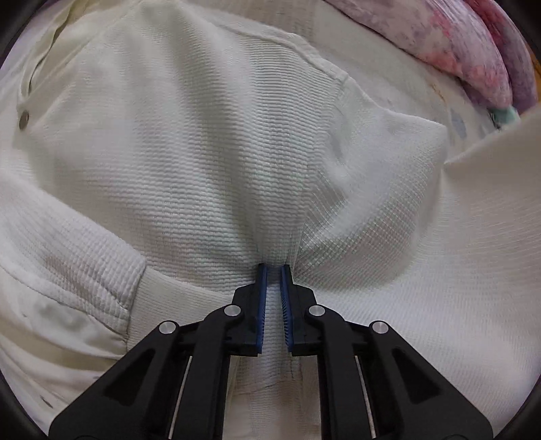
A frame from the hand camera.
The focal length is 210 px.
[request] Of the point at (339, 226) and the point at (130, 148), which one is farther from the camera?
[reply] the point at (339, 226)
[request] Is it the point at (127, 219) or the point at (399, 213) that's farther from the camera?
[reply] the point at (399, 213)
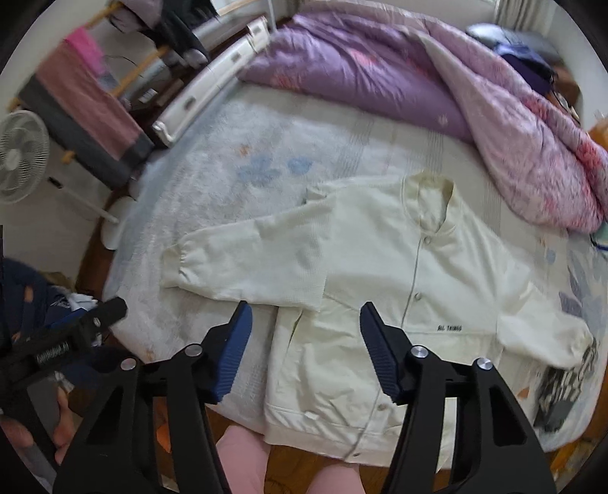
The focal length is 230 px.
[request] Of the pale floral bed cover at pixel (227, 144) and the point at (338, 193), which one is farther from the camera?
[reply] the pale floral bed cover at pixel (227, 144)
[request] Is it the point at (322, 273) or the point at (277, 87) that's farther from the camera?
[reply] the point at (277, 87)
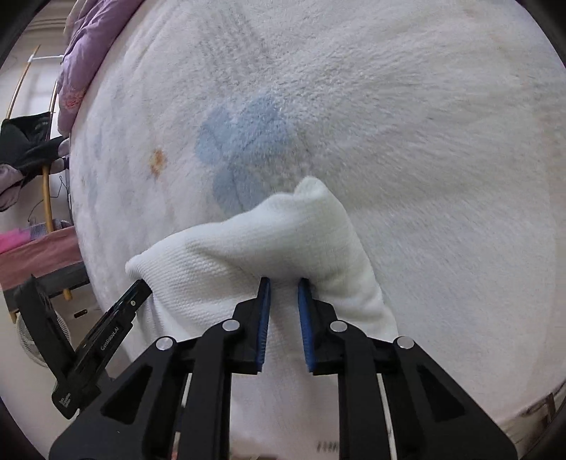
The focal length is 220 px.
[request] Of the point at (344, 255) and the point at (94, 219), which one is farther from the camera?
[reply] the point at (94, 219)
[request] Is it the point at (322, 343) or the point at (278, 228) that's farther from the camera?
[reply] the point at (278, 228)
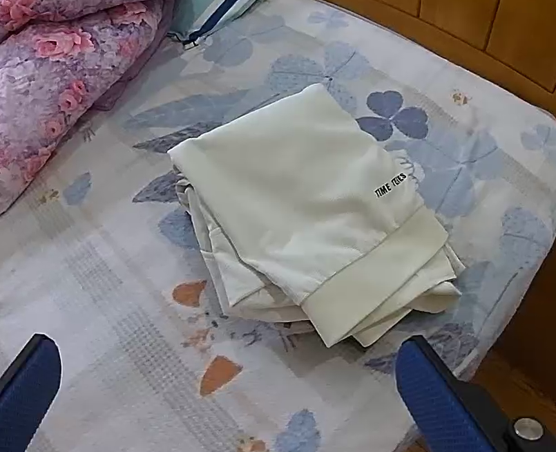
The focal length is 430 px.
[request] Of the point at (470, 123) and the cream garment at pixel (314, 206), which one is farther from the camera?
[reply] the point at (470, 123)
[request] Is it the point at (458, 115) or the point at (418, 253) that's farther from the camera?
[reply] the point at (458, 115)
